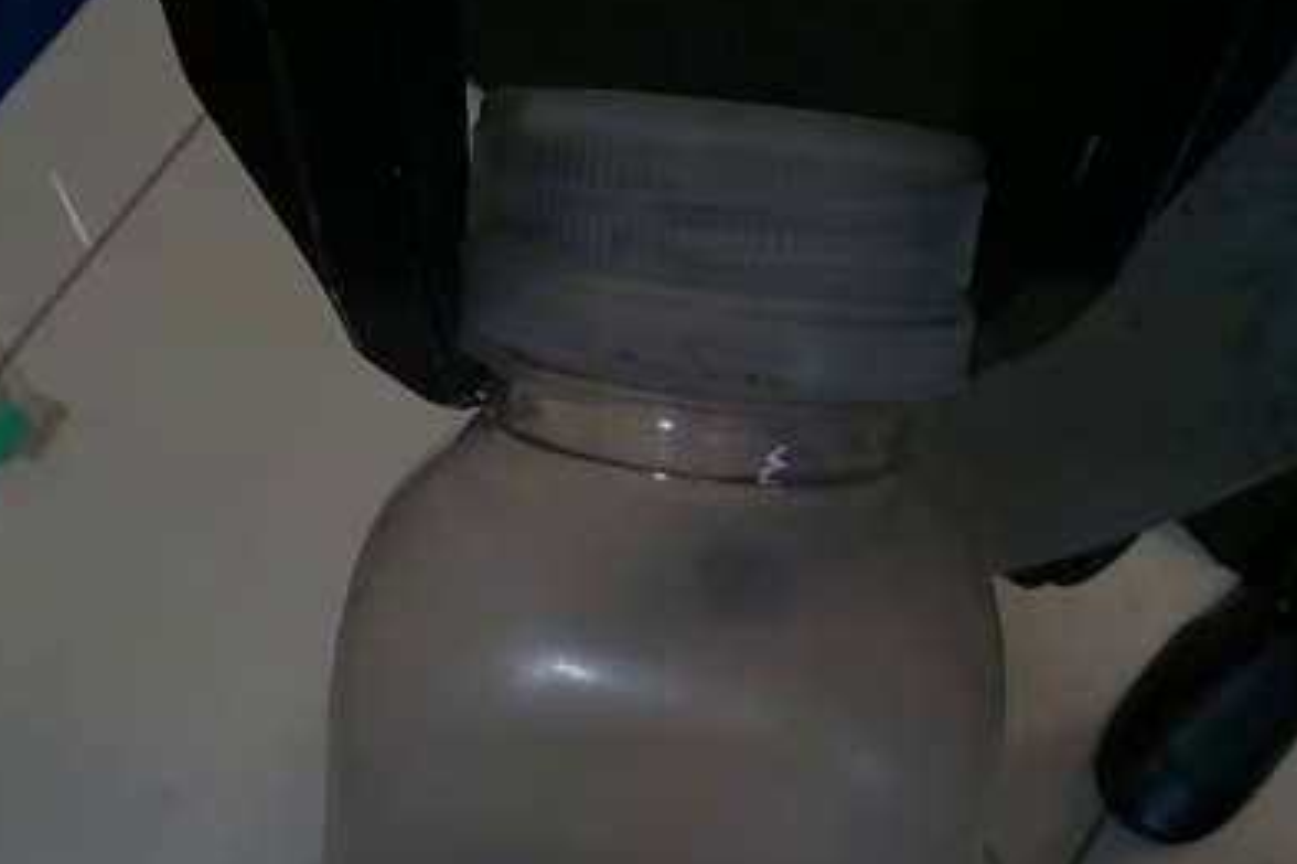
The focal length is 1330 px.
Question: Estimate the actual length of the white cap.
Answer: approximately 3.2 centimetres

